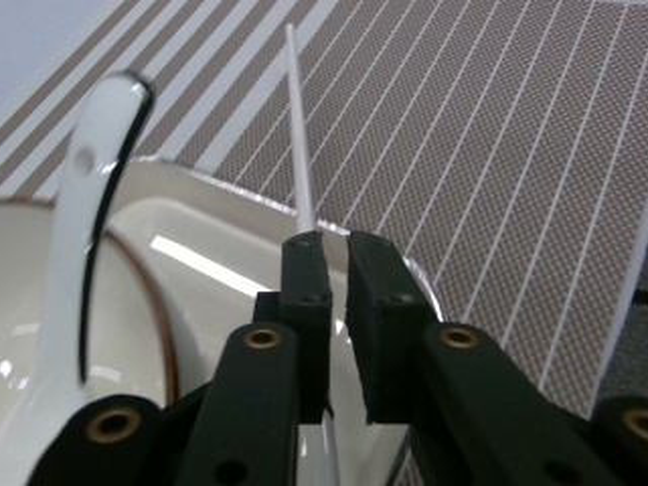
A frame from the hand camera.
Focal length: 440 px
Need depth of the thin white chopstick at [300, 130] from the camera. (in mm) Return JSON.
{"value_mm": 188}
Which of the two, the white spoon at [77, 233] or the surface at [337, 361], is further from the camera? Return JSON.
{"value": "surface at [337, 361]"}
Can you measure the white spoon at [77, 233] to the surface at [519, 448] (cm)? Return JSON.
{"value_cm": 8.7}
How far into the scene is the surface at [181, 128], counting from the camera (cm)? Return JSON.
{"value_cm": 20.4}
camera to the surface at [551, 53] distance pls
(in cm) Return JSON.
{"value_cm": 18.9}
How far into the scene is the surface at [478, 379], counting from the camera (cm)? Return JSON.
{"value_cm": 6.3}
